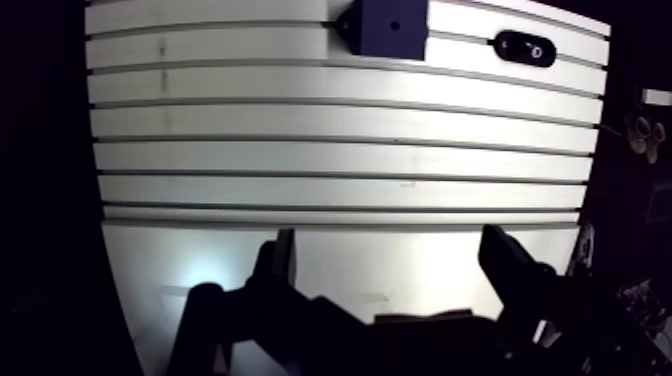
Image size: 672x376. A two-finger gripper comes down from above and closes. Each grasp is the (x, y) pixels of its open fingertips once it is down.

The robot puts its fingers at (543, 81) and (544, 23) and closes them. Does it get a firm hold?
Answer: Yes

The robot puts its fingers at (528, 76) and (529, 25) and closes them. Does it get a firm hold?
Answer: Yes

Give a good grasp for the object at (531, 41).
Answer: [[523, 71], [525, 27]]

